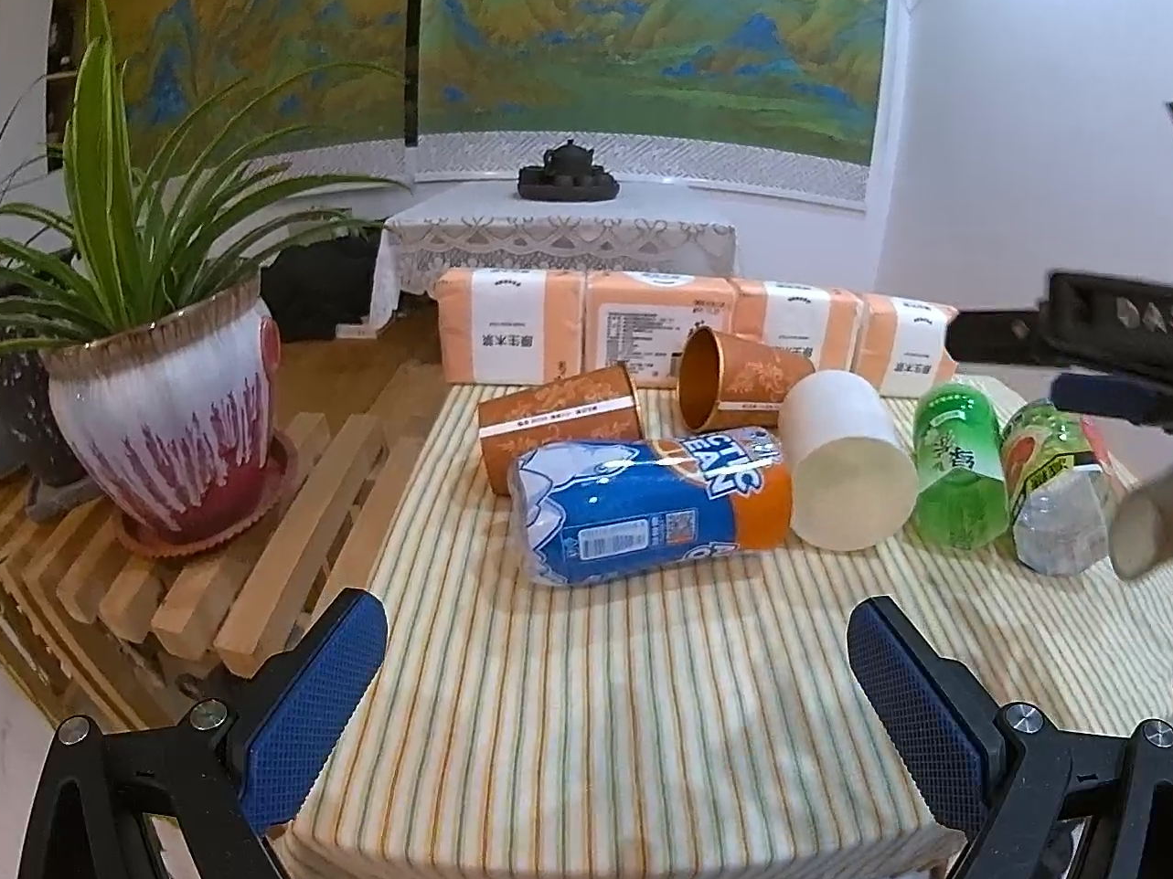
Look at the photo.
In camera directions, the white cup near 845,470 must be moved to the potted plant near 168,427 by 34.7 cm to the left, 2.2 cm up and 5.0 cm back.
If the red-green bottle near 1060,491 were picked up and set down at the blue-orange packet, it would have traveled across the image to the left.
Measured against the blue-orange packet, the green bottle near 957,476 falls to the right in the image.
